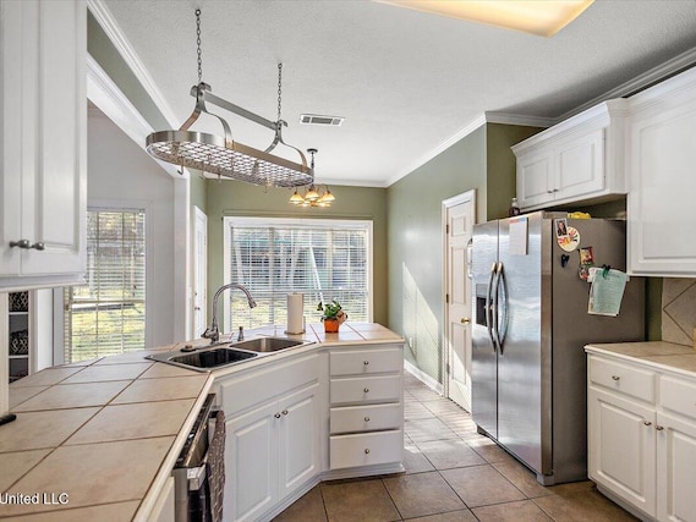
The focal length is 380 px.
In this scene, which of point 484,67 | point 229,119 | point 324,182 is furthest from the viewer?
point 324,182

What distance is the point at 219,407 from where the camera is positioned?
171 cm

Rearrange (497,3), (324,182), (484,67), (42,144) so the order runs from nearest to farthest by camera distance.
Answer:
1. (42,144)
2. (497,3)
3. (484,67)
4. (324,182)

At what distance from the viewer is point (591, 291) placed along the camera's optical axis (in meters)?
2.37

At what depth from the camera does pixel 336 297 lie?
5.78 metres

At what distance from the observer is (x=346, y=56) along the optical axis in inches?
90.5

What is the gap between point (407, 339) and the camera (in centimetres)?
511

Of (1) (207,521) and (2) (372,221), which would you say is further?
(2) (372,221)

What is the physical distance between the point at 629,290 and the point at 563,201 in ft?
2.41

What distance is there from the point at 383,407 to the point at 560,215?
5.41 ft

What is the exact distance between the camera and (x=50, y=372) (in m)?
1.72

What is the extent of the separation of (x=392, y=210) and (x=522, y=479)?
393 centimetres

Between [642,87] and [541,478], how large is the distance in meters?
2.64

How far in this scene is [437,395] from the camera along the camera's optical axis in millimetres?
4055

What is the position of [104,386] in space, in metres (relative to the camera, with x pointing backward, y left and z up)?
(-1.52, 0.97, -0.50)

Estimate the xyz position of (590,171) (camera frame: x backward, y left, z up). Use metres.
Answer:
(-2.47, -1.58, 0.58)

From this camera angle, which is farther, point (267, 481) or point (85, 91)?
point (267, 481)

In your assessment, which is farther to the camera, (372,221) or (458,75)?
(372,221)

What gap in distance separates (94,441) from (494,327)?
8.06ft

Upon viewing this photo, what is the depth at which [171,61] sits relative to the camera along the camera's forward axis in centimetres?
237

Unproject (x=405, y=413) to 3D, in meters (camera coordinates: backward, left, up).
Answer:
(-3.53, -0.54, -1.42)

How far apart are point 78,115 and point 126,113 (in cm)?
121

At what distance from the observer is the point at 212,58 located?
2329 mm
